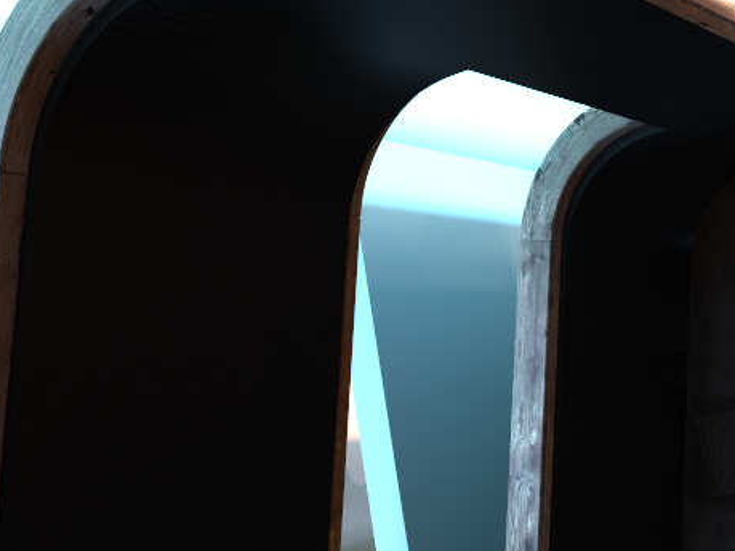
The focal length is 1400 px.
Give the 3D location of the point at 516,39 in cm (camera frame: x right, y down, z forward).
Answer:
(53, -84, 492)

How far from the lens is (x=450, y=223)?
8417 millimetres

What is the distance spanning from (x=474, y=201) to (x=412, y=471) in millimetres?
1928

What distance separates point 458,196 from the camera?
856 centimetres

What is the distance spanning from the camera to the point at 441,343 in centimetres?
804

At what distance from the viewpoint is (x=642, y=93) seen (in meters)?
5.90

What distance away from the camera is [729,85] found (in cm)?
599

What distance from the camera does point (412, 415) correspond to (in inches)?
301

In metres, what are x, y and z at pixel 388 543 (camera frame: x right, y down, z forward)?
(0.12, 1.36, 7.44)

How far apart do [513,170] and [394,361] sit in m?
2.09

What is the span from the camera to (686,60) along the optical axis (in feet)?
18.0

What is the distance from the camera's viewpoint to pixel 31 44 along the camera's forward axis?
4.14 m

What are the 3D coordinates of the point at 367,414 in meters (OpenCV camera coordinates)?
(0.01, 0.72, 7.56)

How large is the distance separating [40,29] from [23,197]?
0.51 metres

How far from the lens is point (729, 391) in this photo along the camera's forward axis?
7985 millimetres

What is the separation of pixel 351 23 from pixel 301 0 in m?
0.30
